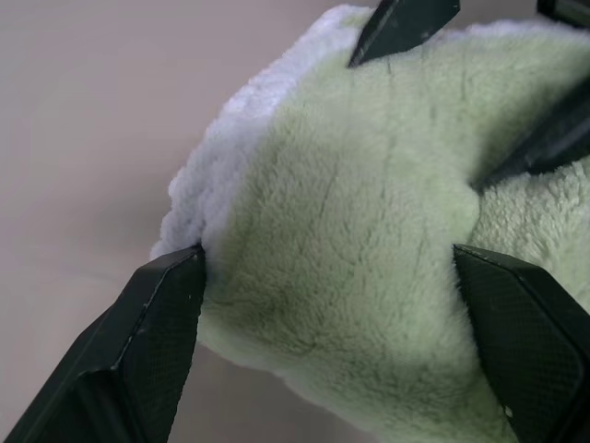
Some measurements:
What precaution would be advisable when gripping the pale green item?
Grip gently and avoid snagging it
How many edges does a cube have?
Twelve edges
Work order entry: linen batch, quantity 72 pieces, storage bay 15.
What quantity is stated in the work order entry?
72 pieces
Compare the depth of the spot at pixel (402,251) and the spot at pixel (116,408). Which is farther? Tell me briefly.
The spot at pixel (402,251), by depth.
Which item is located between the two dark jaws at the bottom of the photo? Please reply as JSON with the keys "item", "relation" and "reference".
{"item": "pale green fabric item", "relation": "between", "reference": "dark gripper jaws"}
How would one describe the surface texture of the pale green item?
Soft and fuzzy
